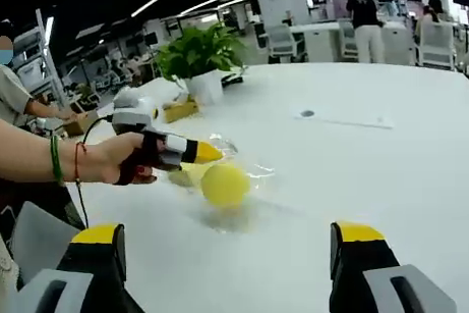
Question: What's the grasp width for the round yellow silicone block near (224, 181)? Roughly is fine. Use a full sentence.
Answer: To fit around the round yellow silicone block near (224, 181), the fingers should spread 8 cm.

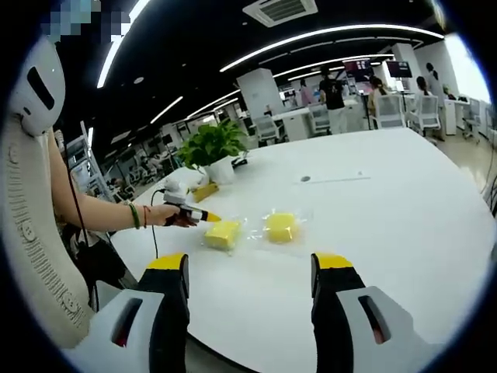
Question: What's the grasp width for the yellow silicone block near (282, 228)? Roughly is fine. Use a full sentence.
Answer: To fit around the yellow silicone block near (282, 228), the fingers should spread 8 cm.

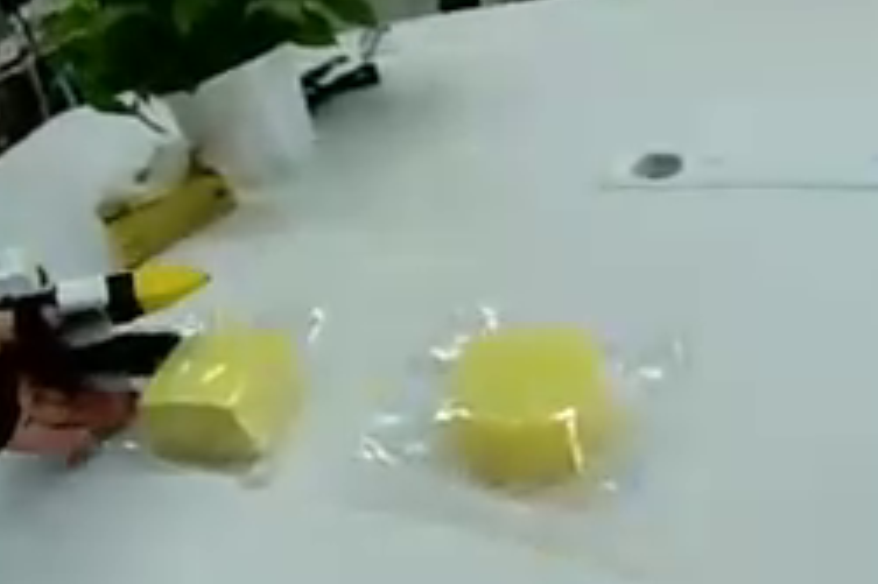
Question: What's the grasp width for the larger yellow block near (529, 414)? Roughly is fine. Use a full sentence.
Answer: To fit around the larger yellow block near (529, 414), the fingers should spread 8 cm.

